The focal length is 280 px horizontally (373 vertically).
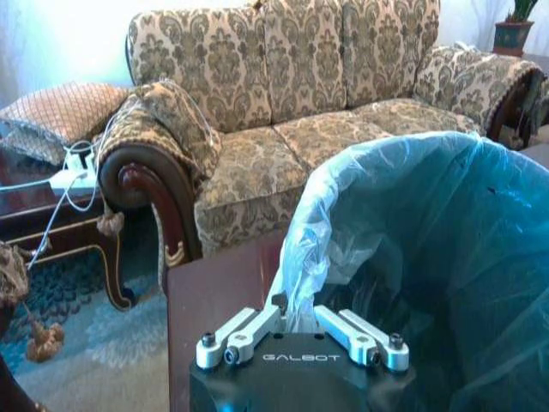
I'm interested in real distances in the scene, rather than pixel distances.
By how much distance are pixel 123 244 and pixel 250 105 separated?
878mm

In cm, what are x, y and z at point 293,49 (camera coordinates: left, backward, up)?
(-9.7, -168.0, 71.4)

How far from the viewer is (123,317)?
1335mm

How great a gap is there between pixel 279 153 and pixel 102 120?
2.823ft

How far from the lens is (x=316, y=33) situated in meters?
1.704

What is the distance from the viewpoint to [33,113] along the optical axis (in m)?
1.249

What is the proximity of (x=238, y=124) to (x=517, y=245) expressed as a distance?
1.512m

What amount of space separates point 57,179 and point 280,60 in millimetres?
1208

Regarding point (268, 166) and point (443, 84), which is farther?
point (443, 84)

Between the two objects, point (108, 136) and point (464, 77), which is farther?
point (464, 77)

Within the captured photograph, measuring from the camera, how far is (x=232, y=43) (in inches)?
61.79

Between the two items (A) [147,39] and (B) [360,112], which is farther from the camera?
(B) [360,112]

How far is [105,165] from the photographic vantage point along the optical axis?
1021 mm

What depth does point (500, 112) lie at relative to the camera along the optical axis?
1531 mm

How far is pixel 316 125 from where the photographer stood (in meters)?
1.597

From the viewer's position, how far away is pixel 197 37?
1.508 meters

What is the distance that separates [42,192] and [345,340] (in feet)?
4.651

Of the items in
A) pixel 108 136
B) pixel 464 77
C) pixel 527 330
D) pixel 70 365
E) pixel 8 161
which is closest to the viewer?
pixel 527 330

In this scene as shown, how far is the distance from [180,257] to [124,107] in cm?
59.8

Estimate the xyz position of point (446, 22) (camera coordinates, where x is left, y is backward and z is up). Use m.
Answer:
(-1.394, -2.287, 1.142)

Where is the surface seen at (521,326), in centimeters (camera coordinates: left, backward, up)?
(-22.5, -25.5, -8.3)

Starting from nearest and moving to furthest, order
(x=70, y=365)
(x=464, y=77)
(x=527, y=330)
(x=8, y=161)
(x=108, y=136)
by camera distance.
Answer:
1. (x=527, y=330)
2. (x=108, y=136)
3. (x=70, y=365)
4. (x=8, y=161)
5. (x=464, y=77)

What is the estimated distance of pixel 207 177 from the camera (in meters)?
1.253
